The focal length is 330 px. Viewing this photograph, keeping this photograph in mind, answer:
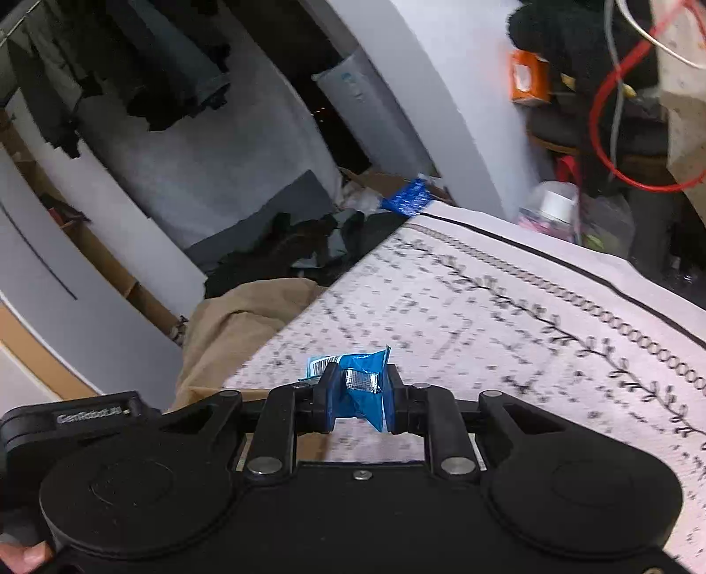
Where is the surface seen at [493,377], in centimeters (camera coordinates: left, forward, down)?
(-11.1, 25.8, 7.4)

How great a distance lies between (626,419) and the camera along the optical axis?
16.3cm

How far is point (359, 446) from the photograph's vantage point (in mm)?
286

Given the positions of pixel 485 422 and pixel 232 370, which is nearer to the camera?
pixel 485 422

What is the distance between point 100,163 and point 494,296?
1.836 meters

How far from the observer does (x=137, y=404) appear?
10.9cm

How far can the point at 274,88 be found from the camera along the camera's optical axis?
1513 mm

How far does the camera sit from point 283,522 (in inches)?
1.66

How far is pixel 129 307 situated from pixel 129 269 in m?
0.349

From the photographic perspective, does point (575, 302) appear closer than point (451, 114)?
Yes

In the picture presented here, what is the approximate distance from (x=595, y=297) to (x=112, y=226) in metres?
1.914

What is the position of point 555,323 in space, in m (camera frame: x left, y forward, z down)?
(-0.165, 0.245, 0.028)

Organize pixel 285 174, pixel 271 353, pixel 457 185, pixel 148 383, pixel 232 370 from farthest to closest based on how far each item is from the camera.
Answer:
pixel 285 174, pixel 148 383, pixel 457 185, pixel 232 370, pixel 271 353

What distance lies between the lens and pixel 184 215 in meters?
1.594

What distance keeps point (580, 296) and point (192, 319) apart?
1.082 m

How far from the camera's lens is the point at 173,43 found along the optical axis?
72.1 centimetres

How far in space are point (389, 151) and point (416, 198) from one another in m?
0.370

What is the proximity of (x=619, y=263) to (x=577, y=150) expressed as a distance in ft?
1.328

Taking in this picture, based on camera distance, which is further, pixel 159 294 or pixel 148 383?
pixel 159 294

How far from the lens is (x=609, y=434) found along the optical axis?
0.548ft

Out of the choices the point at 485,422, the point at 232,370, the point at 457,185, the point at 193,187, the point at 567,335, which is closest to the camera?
the point at 485,422

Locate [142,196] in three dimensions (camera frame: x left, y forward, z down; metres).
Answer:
(1.190, 1.444, -0.510)

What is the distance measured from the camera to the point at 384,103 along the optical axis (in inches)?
42.01
